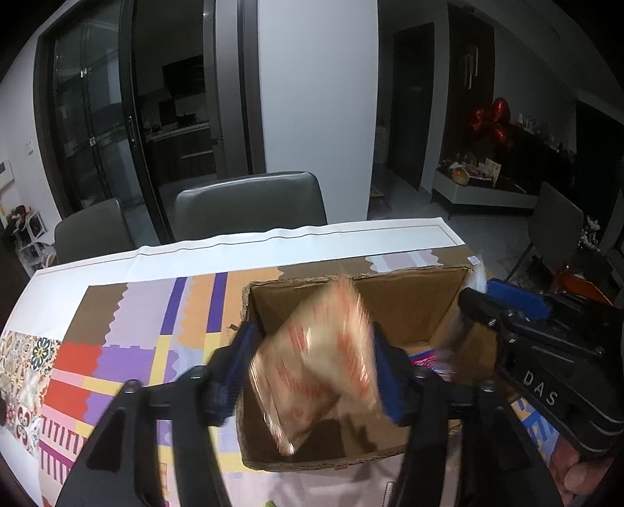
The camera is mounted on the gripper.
Judging by eye, the open cardboard box at (413, 296) is 0.233 m from the camera.
Of the two, the tablecloth at (129, 335) and the spot at (366, 296), the farther is the tablecloth at (129, 335).
Given the spot at (216, 298) and the spot at (294, 249), the farther one from the lens is the spot at (294, 249).
Checking the spot at (475, 212) against the spot at (341, 133), the farther from the camera turns out to be the spot at (475, 212).
